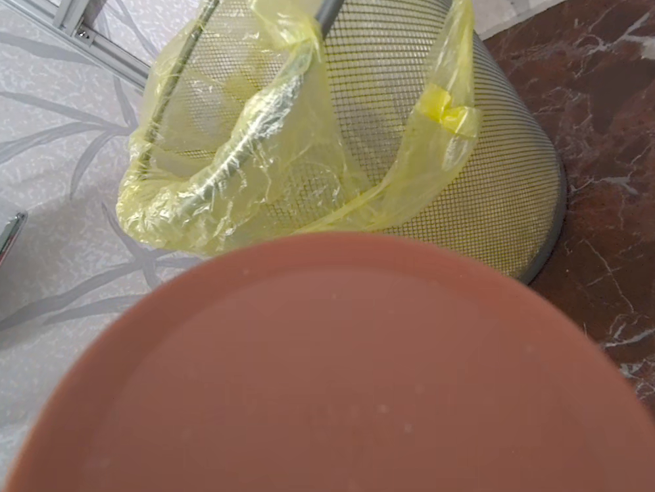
1. What's the distance to the surface at 452,470 from the camera position? No need to be exact. Tell me briefly.
About 6 centimeters.
2. Estimate the distance that separates the surface at 51,408 and the surface at 452,470. No need to be exact. Tell me briefly.
I'd say 6 centimeters.
3. The surface at 233,49 is how far from the camera? No need to be exact. Tell me briefly.
Close to 41 centimeters.
4. Next, the distance between the surface at 247,132 and the surface at 233,49. No need to be exact. Tell me briefly.
About 25 centimeters apart.
